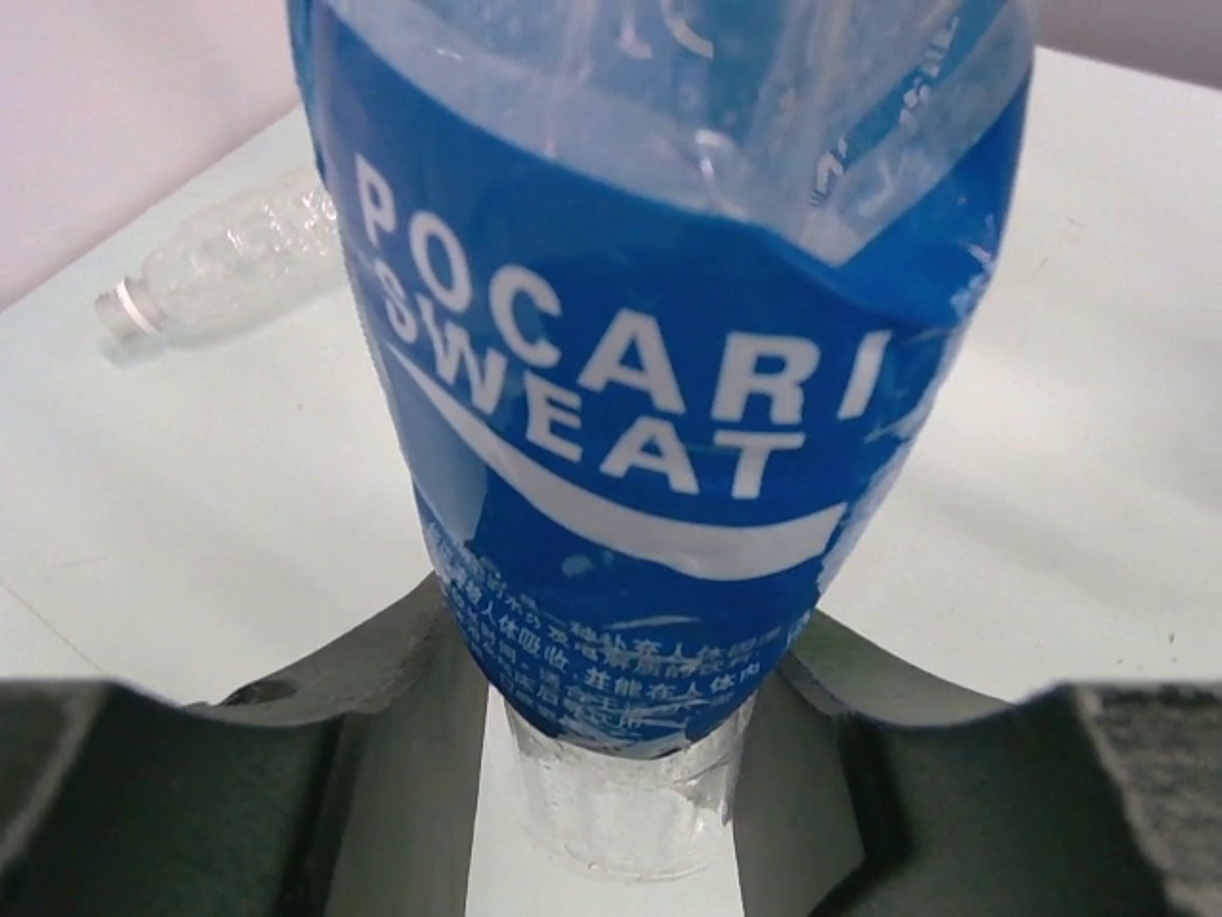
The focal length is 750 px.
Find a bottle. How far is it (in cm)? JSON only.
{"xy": [249, 258], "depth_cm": 42.5}
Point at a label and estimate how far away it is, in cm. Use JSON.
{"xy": [655, 421], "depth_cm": 5.5}
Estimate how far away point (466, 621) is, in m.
0.086
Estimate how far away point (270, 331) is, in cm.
44.4
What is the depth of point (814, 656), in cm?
8.9
